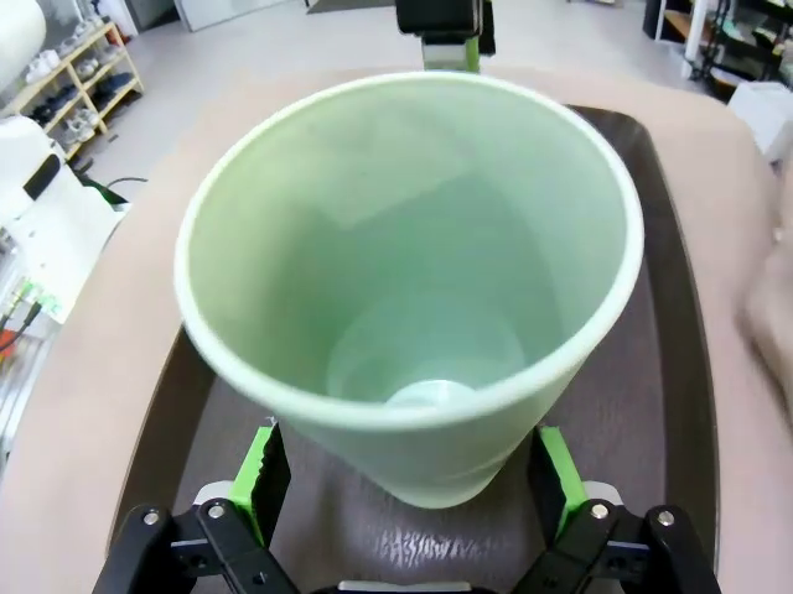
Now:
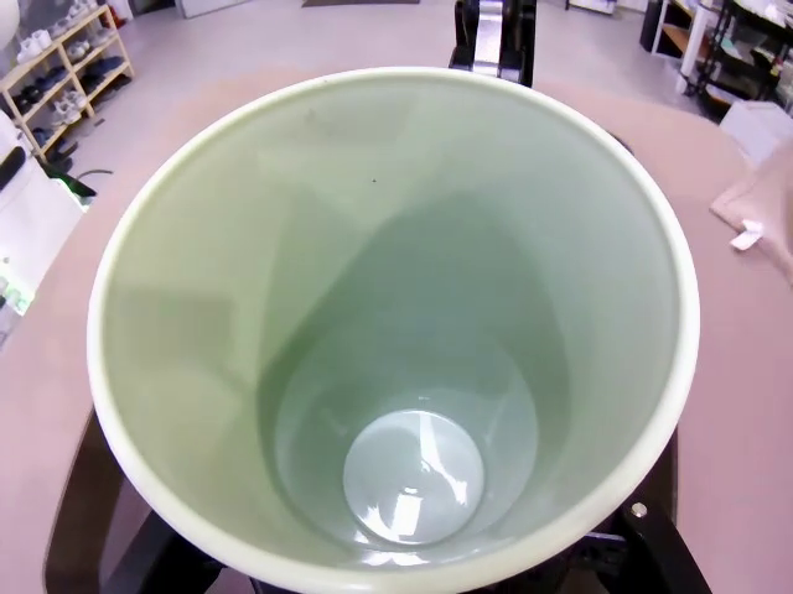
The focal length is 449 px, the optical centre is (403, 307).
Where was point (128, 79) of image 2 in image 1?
[138, 95]
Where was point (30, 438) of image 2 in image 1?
[89, 424]
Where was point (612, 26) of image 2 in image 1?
[614, 15]
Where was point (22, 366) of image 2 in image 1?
[76, 358]
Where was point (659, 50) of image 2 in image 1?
[663, 36]
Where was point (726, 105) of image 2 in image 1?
[732, 87]
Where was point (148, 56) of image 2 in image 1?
[156, 71]
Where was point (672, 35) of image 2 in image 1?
[674, 20]
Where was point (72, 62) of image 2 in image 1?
[82, 80]
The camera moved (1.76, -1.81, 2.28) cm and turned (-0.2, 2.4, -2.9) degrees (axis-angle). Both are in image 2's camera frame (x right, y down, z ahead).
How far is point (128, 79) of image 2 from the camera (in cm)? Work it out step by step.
Match in image 1: (138, 95)
Lens distortion: too large to triangulate
Estimated depth ≈ 238.8 cm
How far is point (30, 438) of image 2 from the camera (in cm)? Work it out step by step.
Match in image 1: (89, 424)
Lens distortion: too large to triangulate
Estimated depth ≈ 20.8 cm
